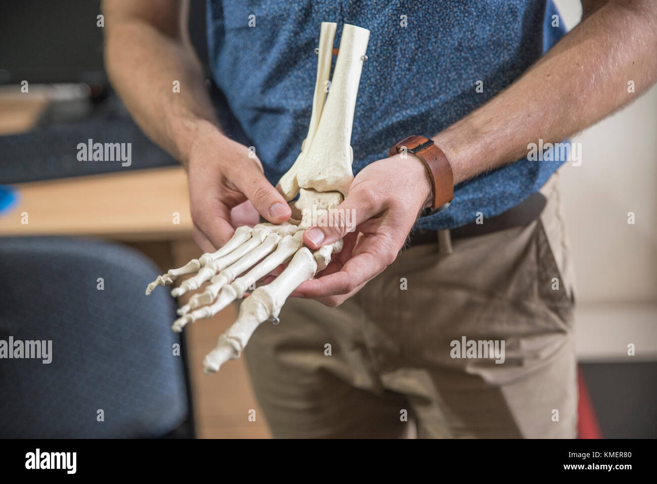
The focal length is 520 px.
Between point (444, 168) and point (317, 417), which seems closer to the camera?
point (444, 168)

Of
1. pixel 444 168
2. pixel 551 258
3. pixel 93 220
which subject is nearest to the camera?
pixel 444 168

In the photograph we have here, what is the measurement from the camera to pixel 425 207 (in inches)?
16.6

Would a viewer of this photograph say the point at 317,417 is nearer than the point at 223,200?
No

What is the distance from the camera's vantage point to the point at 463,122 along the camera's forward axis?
0.44 m

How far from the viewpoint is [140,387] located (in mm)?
510

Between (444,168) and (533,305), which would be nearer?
(444,168)

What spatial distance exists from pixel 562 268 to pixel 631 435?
24 centimetres

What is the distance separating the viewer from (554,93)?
0.43 meters

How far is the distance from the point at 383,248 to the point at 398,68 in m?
0.17

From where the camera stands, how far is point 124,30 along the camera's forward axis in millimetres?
535

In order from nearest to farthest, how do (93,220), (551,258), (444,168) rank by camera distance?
(444,168) → (551,258) → (93,220)

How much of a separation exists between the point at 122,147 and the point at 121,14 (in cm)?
41

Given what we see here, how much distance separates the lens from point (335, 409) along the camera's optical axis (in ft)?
1.91

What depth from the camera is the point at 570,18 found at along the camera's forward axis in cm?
44

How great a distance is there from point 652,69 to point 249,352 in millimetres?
492

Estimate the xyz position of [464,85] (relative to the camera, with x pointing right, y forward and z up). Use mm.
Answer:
(118, 447, 136)

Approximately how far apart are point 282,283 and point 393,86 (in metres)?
0.20

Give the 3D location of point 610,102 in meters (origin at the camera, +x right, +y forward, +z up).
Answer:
(0.24, 0.45, 0.12)

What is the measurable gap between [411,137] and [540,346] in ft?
0.90

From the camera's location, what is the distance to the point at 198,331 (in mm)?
889

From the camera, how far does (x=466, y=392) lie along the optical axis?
21.4 inches

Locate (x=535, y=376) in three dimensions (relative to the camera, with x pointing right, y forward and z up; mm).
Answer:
(219, 545, -141)
